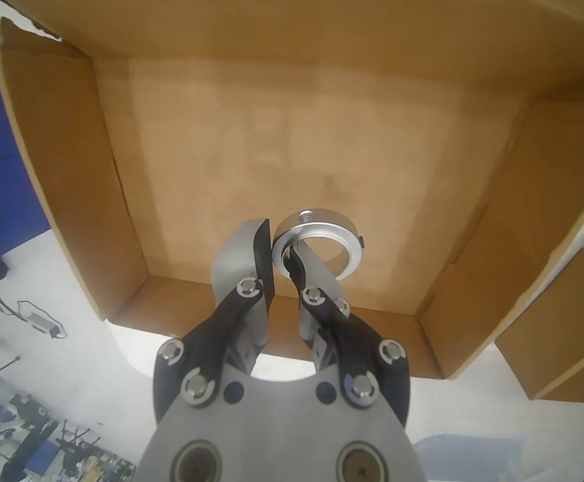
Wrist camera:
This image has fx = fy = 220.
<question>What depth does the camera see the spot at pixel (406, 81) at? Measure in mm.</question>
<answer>~131 millimeters</answer>
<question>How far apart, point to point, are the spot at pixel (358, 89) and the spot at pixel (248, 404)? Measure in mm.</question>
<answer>~173 millimeters</answer>
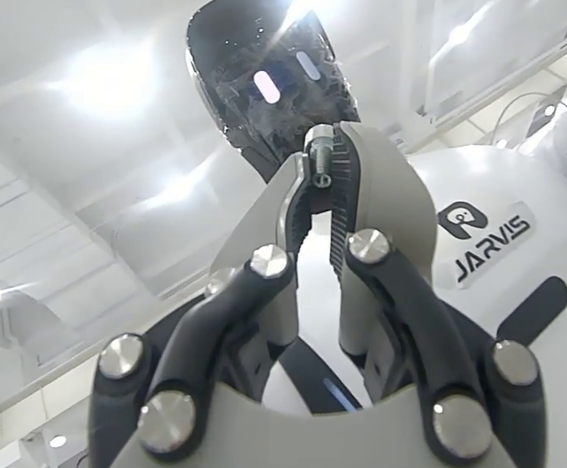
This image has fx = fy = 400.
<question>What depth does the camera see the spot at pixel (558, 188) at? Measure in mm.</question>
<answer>~320 millimeters</answer>
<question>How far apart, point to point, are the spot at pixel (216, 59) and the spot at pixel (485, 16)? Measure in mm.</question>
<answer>~5301 millimeters</answer>
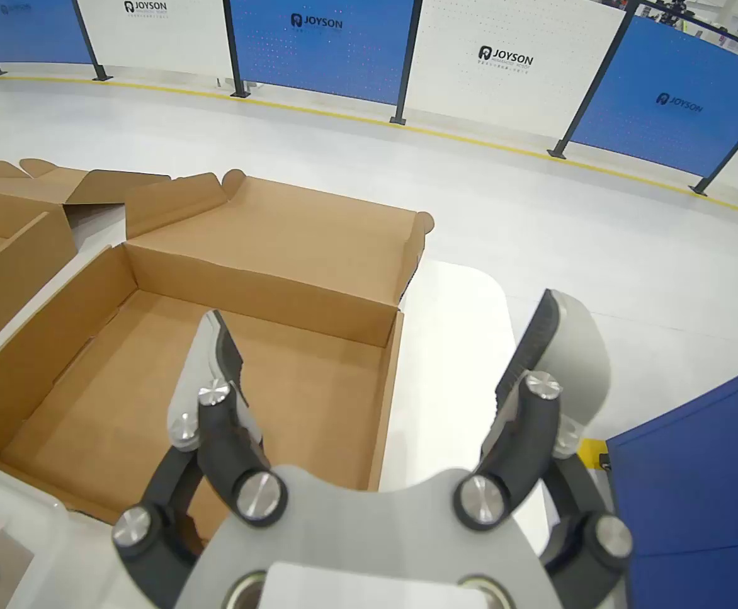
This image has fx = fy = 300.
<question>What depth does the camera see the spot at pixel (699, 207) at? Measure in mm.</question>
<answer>~2488 millimeters</answer>
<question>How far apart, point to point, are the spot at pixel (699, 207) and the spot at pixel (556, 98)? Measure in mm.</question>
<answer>~1609 millimeters</answer>
